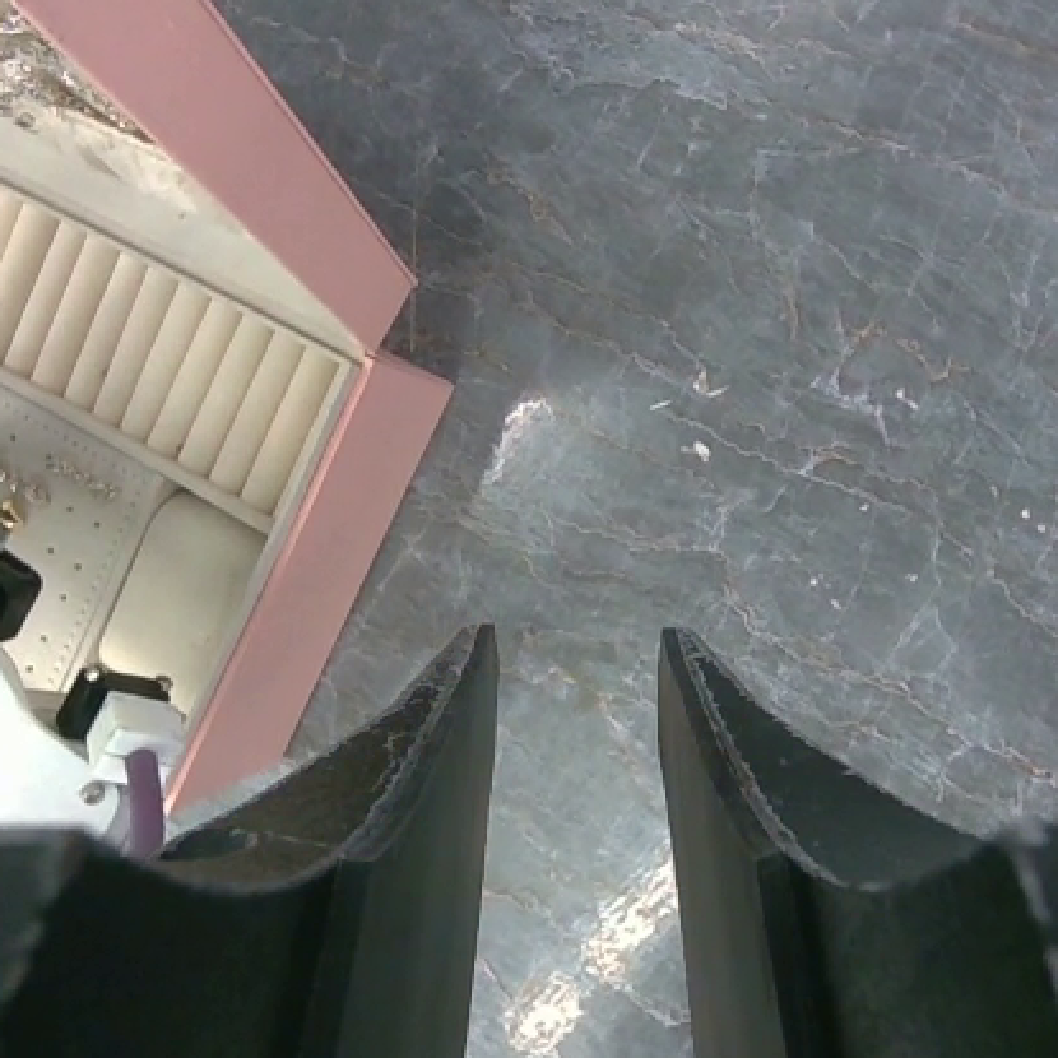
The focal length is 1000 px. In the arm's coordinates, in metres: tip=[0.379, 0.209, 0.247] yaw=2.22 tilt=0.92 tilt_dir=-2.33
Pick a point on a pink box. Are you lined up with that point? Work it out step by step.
Pink box: at (75, 217)
Spot straight below the gripper: (704, 590)
Error right in the picture ~ -0.208 m
Error up in the picture ~ 0.130 m
Picture right, in the arm's axes = (cos(yaw), sin(yaw)) = (cos(2.22), sin(2.22)) = (-0.605, 0.797)
Picture up, in the arm's axes = (-sin(yaw), cos(yaw)) = (-0.797, -0.605)
Move = error right * picture right + error up * picture up = -0.208 * (-0.605, 0.797) + 0.130 * (-0.797, -0.605) = (0.022, -0.244) m
Target = tip + move = (0.379, 0.209) + (0.022, -0.244) = (0.401, -0.035) m
Length of the move = sqrt(0.022**2 + (-0.244)**2) = 0.245 m
Lined up (within 0.02 m)? 0.245 >= 0.02, so no
